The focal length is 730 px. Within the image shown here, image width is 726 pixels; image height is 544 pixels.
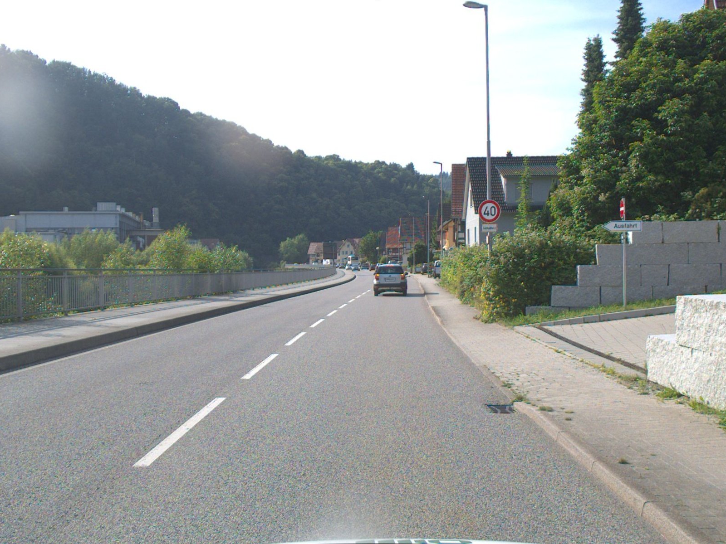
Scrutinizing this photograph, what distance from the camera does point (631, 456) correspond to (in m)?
5.62

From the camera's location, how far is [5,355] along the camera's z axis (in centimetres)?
1113

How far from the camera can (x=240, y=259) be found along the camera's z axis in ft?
126

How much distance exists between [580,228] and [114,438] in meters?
14.9

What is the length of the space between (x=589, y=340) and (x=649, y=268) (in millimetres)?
4496

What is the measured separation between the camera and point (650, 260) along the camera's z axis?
17939 millimetres

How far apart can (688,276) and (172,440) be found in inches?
585

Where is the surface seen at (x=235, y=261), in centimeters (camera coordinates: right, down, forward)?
(-657, -51, 3795)

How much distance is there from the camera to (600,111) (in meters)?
21.9

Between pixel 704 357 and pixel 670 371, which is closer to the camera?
pixel 704 357

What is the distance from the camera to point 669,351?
8.28m

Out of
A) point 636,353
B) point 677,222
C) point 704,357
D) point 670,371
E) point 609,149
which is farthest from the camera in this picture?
point 609,149

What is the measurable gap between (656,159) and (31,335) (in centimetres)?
1595

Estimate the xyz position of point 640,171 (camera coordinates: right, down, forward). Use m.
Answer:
(7.62, -2.65, 20.00)

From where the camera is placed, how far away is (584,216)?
65.9 ft

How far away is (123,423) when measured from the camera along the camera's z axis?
7199mm

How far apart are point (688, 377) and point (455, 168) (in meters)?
69.6

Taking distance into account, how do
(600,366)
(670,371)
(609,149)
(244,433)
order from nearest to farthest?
(244,433) < (670,371) < (600,366) < (609,149)

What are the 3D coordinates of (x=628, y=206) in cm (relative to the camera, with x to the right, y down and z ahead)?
(743, -176, 2036)

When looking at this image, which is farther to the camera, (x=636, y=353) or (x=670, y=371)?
(x=636, y=353)

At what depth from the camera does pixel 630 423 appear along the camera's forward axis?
6.75 m

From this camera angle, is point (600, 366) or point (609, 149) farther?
point (609, 149)

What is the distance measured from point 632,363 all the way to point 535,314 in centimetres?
712
